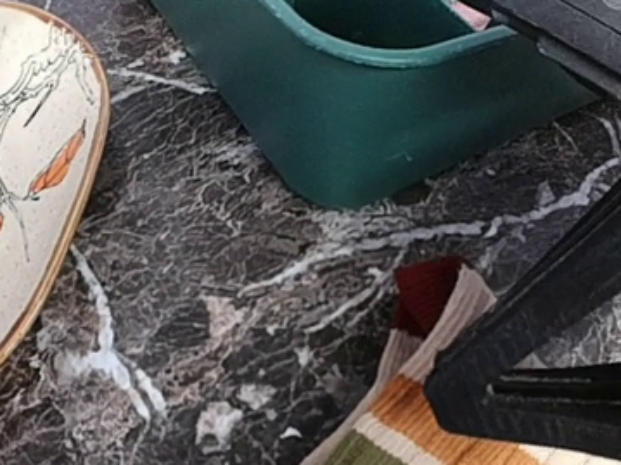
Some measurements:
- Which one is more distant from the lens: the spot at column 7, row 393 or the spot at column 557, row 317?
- The spot at column 7, row 393, it's more distant.
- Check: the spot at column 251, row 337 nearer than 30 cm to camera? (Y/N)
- Y.
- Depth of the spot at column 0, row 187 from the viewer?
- About 19.7 cm from the camera.
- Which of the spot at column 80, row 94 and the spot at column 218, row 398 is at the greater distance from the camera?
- My answer is the spot at column 80, row 94.
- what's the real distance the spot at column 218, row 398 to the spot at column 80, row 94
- About 12.3 cm, straight-line.
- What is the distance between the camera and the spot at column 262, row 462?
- 16.6 cm from the camera.
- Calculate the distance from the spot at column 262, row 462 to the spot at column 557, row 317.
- Estimated: 9.8 cm.
